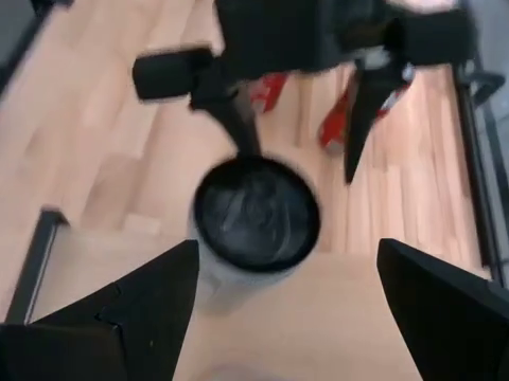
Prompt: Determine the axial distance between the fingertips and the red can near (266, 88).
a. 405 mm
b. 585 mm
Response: a

